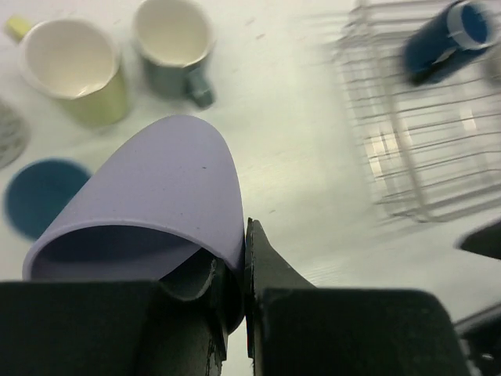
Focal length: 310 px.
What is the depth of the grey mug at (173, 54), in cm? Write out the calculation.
True size ~ 7.1 cm
Edge pixels: (140, 54), (209, 54)
Size in the image = 209 - 140 = 69 px
Depth = focal length * true size / size in the image = 310 * 7.1 / 69 = 31.9 cm
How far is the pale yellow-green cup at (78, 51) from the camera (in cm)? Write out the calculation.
True size ~ 8.3 cm
Edge pixels: (46, 94), (97, 27)
Size in the image = sqrt((97 - 46)**2 + (94 - 27)**2) = 84 px
Depth = focal length * true size / size in the image = 310 * 8.3 / 84 = 30.6 cm
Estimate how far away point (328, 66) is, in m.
0.500
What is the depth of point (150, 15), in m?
0.317
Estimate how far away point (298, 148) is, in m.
0.459
